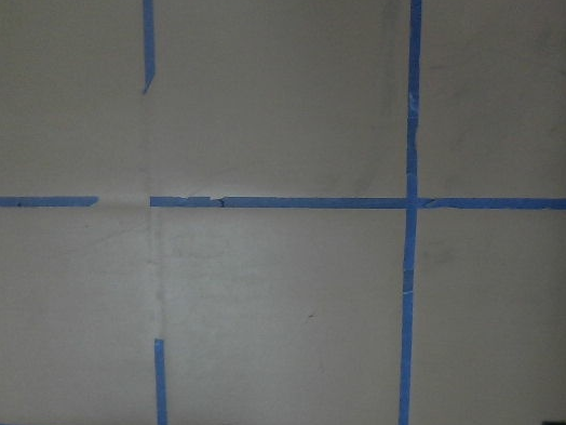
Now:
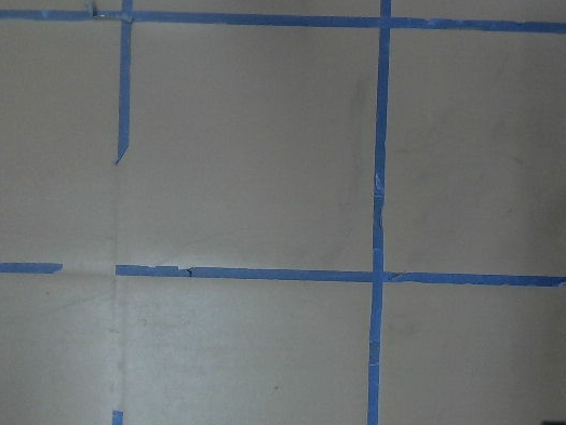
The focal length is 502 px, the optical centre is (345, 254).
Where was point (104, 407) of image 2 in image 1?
[145, 335]
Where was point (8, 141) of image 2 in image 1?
[37, 73]
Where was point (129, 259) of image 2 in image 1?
[162, 190]
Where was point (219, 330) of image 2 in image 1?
[253, 259]
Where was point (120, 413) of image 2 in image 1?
[161, 341]
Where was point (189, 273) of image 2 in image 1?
[221, 203]
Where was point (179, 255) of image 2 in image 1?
[211, 185]
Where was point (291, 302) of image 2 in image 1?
[323, 230]
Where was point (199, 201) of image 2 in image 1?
[227, 129]
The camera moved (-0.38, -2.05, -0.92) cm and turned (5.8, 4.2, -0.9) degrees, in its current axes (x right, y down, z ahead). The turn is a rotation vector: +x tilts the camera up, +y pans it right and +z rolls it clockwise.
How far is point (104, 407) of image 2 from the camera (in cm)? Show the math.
Same point in image 1: (145, 335)
Lens distortion: small
Corrected for the turn = (145, 335) rotated by (-5.8, -4.2, 0.9) degrees = (94, 388)
Parallax in y = 388 − 407 = -19 px
Pixels from centre = 388 − 254 = 134 px
Depth = (focal length × move down − pixels from centre × move ahead) ÷ parallax = (502 × (-2.05) − 134 × (-0.92)) ÷ (-19) = (-1029.1 − (-123.28)) ÷ (-19) = -905.82 ÷ (-19) = 47.7 cm
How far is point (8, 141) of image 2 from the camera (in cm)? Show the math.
Same point in image 1: (37, 73)
Lens distortion: small
Corrected for the turn = (37, 73) rotated by (-5.8, -4.2, 0.9) degrees = (-2, 116)
Parallax in y = 116 − 141 = -25 px
Pixels from centre = 116 − 254 = -138 px
Depth = (focal length × move down − pixels from centre × move ahead) ÷ parallax = (502 × (-2.05) − (-138) × (-0.92)) ÷ (-25) = (-1029.1 − 126.96) ÷ (-25) = -1156.06 ÷ (-25) = 46.2 cm
